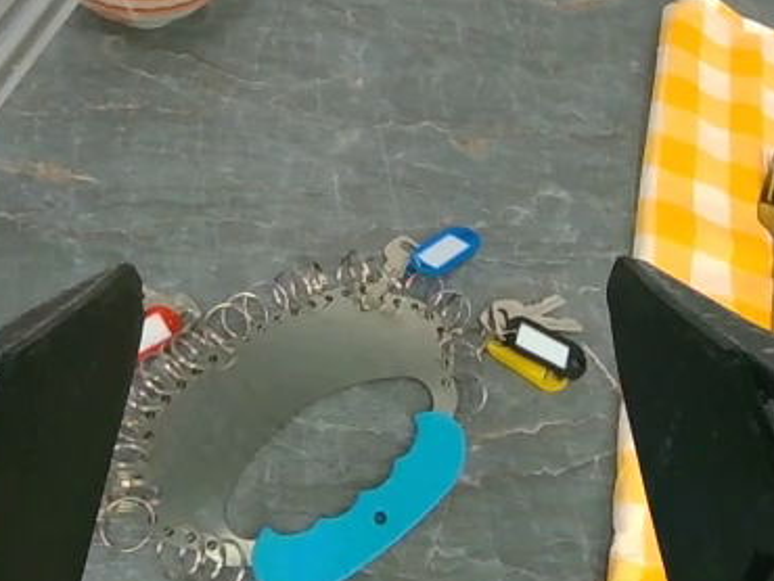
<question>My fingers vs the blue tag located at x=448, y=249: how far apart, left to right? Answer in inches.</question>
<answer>Right: 1.5 inches</answer>
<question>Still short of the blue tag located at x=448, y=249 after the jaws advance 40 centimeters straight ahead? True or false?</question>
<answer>False</answer>
